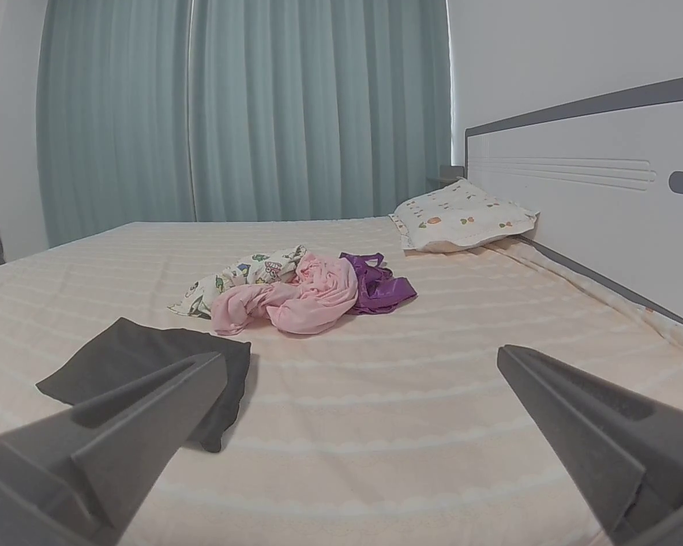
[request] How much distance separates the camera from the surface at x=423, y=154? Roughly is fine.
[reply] The depth is 1.8 metres.
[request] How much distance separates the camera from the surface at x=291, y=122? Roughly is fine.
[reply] The depth is 1.7 metres.
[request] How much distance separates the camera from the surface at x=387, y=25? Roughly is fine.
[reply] The depth is 1.4 metres.
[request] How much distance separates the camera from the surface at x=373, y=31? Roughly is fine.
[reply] The depth is 1.4 metres.
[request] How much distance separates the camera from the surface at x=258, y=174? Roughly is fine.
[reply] The depth is 1.8 metres.
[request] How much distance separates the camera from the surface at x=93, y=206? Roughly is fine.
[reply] The depth is 1.9 metres.
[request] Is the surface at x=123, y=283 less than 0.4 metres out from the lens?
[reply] No.
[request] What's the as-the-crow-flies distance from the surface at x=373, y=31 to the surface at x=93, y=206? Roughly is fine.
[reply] About 2.5 metres, straight-line.
